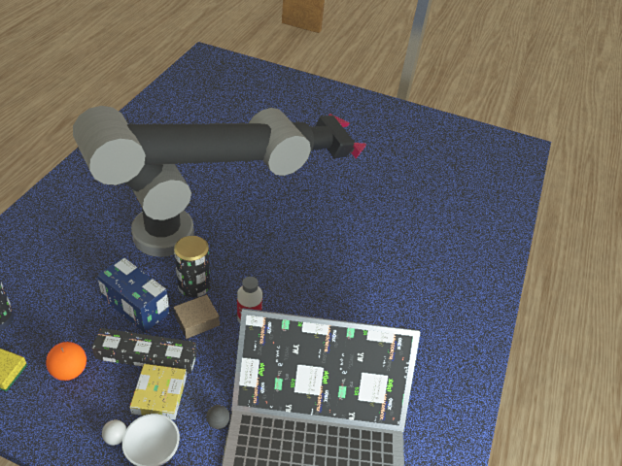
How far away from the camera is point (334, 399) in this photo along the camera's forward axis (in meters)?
1.06

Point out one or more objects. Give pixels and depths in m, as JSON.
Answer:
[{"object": "bowl", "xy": [151, 440], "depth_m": 1.021}, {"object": "bottle", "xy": [249, 296], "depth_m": 1.148}, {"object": "can", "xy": [192, 266], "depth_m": 1.171}, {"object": "box", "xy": [133, 294], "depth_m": 1.140}]

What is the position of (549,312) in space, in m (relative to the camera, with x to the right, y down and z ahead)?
(0.841, 0.279, 2.180)

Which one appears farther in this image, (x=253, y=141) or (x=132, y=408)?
(x=253, y=141)

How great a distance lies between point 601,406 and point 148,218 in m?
1.52

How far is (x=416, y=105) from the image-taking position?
1.82 metres

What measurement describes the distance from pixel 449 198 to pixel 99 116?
33.78 inches

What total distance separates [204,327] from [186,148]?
0.35 metres

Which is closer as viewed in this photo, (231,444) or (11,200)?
(231,444)

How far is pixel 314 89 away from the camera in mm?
1829

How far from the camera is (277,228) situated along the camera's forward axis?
1.41 metres

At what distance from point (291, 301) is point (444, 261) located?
369 millimetres

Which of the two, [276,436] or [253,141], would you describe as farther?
[253,141]

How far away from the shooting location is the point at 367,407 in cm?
106.0

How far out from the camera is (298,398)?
1.06m

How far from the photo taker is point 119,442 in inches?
39.28

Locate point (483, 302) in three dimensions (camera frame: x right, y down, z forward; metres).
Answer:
(0.366, 0.147, 1.307)

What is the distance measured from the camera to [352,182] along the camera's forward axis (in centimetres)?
154.5
